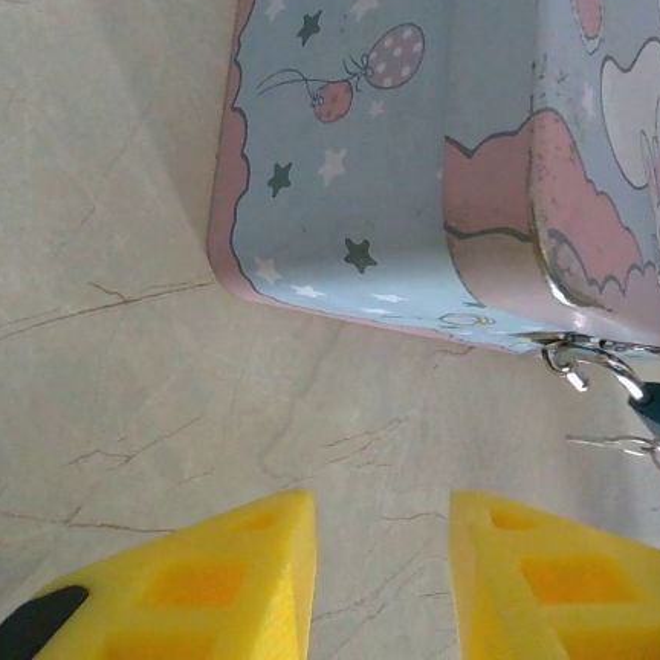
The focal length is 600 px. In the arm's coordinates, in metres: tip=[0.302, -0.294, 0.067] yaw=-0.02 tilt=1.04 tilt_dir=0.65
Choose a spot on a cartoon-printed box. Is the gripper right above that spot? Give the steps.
Cartoon-printed box: pixel (483, 133)
Where the gripper would land: (193, 485)
Offset right in the image ≈ -0.002 m
Offset up in the image ≈ 0.057 m
Image right, in the arm's axes = (cos(yaw), sin(yaw)) = (cos(-0.02), sin(-0.02)) = (1.000, -0.020)
Image up, in the arm's axes = (-sin(yaw), cos(yaw)) = (0.020, 1.000)
Move = offset right × image right + offset up × image up = -0.002 × (1.000, -0.020) + 0.057 × (0.020, 1.000) = (-0.001, 0.057) m
New position = tip + move = (0.302, -0.294) + (-0.001, 0.057) = (0.301, -0.237) m
Distance to move = √((-0.001)² + 0.057²) = 0.057 m
Lined up (within 0.02 m)? 0.057 ≥ 0.02, so no
